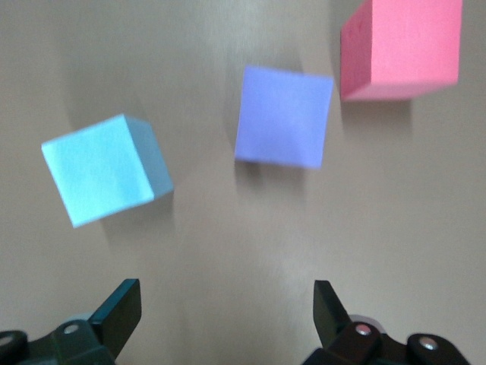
> I need the approach-axis distance from the fingertips to the purple block at (283, 115). (Unit: meters) Tell me briefly.
0.041 meters or so.
> Using the camera on the wrist, should the hand be nudged up or down to point right at the purple block at (283, 115)? Answer in a sentence.
Head up to aim at the purple block at (283, 115).
> Is the purple block at (283, 115) located at the right of the gripper, in this picture?
yes
